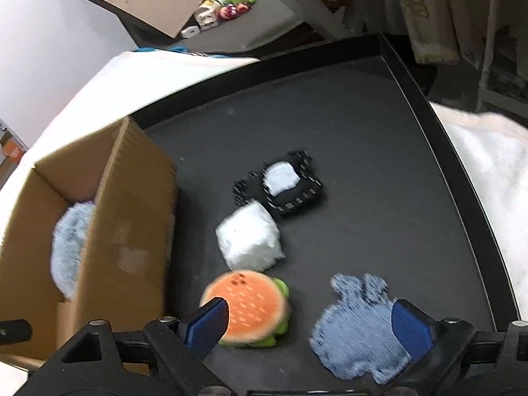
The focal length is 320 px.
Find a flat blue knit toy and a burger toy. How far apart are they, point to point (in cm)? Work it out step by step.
Flat blue knit toy: pixel (356, 329), depth ≈ 17.5 cm
Burger toy: pixel (254, 308), depth ≈ 18.2 cm
Gap across the image ≈ 6.1 cm
Depth gap = 18.2 - 17.5 = 0.7 cm
Total distance = √(gap across the image² + depth gap²) = √(6.1² + 0.7²) = 6.1 cm
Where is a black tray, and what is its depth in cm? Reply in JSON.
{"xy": [343, 125], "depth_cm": 27.3}
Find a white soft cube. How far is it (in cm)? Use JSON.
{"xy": [250, 240], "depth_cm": 20.6}
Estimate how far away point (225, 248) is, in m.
0.211
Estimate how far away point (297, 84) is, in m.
0.318
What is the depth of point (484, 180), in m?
0.207
